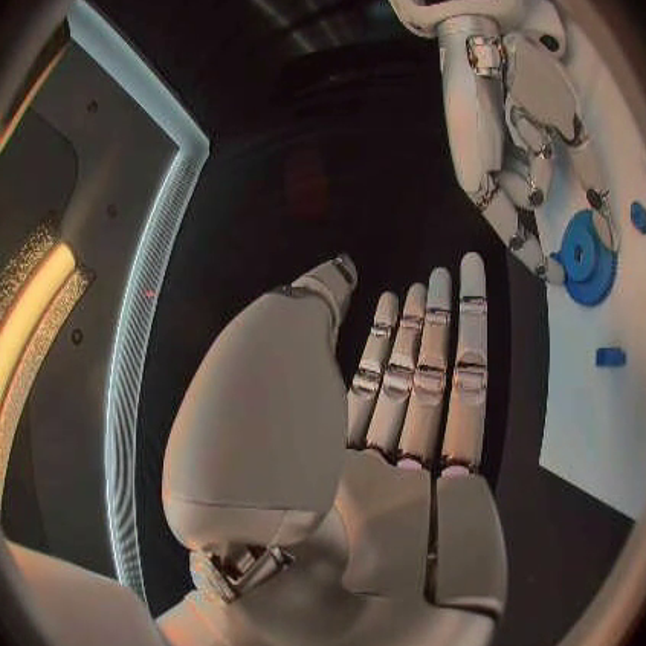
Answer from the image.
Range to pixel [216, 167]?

47.1 inches.

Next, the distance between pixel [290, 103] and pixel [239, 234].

35.9 inches.

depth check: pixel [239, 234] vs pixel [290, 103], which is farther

Pixel [290, 103].

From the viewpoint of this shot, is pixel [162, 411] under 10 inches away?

No.

